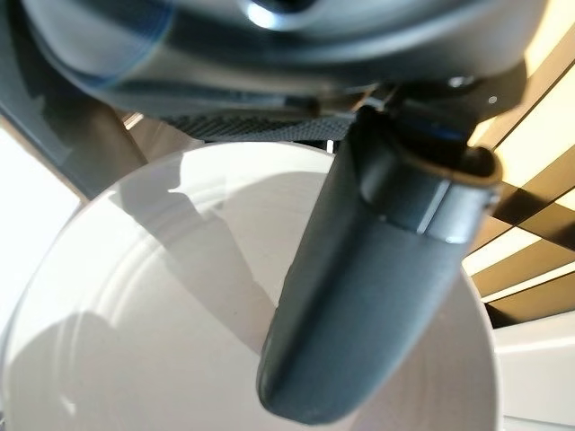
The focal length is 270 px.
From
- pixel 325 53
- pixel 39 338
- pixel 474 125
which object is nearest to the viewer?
pixel 325 53

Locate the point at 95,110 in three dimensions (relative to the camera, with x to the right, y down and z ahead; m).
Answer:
(-0.108, -0.063, 0.150)

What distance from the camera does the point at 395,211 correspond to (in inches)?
2.03

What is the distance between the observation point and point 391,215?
0.170ft

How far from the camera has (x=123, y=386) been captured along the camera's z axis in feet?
0.485

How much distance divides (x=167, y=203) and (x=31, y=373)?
0.099m

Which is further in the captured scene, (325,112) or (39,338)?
(39,338)

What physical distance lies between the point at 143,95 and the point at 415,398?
0.602 feet

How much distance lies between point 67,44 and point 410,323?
0.290 feet

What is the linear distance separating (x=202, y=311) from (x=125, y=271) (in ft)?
0.160

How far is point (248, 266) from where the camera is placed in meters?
0.172

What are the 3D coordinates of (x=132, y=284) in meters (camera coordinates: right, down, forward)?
(-0.094, 0.033, 0.160)

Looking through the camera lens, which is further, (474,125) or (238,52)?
(474,125)

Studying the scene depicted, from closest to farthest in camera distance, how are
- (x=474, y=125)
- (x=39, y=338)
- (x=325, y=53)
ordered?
(x=325, y=53) < (x=474, y=125) < (x=39, y=338)

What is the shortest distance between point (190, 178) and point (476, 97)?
5.24 inches

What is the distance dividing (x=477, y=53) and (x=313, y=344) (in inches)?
3.65

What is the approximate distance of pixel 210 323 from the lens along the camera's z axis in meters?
0.163

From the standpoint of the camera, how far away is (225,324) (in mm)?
163

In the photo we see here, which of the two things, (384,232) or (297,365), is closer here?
(384,232)

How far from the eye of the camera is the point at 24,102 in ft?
0.367

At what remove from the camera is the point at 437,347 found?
151 millimetres

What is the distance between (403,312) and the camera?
0.061m

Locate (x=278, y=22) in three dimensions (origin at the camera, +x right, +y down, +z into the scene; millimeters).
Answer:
(-3, -33, 44)
